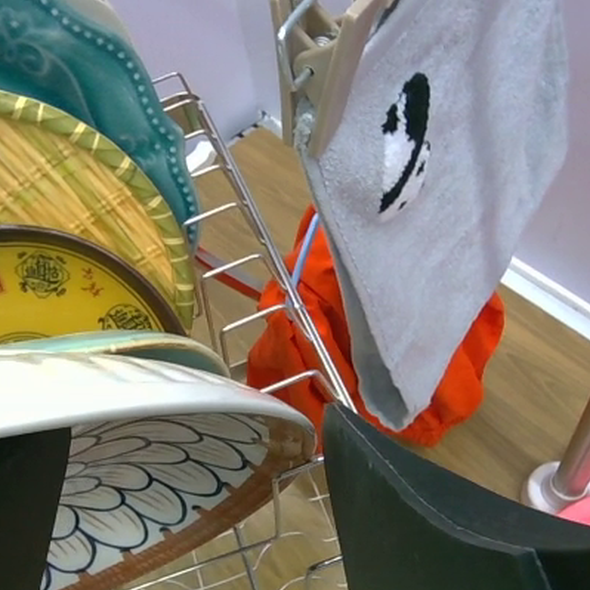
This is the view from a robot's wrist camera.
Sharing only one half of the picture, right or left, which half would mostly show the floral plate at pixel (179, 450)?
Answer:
Left
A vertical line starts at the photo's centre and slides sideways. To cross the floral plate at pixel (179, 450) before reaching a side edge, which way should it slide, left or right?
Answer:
Left
